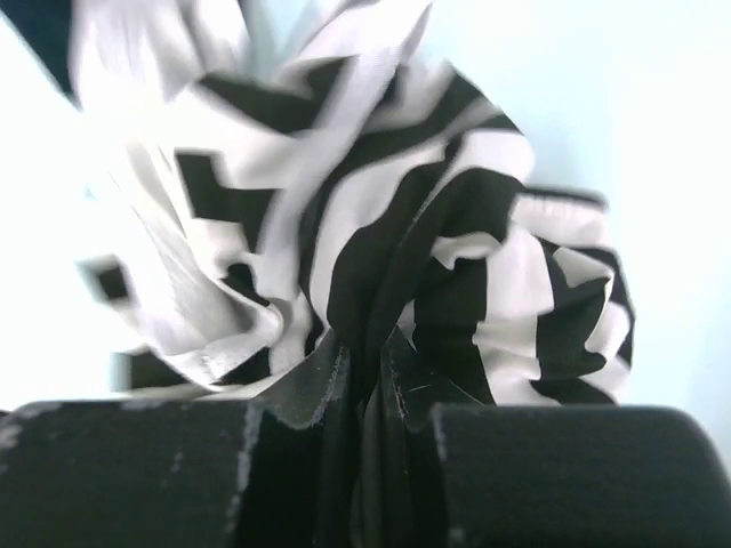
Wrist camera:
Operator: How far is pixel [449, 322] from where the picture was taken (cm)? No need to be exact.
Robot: Pixel [449, 322] sits about 13 centimetres away.
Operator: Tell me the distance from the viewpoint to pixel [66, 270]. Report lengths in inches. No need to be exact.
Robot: I'd say 10 inches.
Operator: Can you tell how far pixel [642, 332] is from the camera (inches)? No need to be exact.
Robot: The camera is 8 inches from pixel [642, 332].
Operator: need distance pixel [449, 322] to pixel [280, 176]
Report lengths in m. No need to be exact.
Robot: About 0.07 metres.
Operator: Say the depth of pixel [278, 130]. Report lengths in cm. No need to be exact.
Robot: About 14 centimetres from the camera.
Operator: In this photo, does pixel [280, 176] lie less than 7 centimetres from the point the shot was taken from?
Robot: No
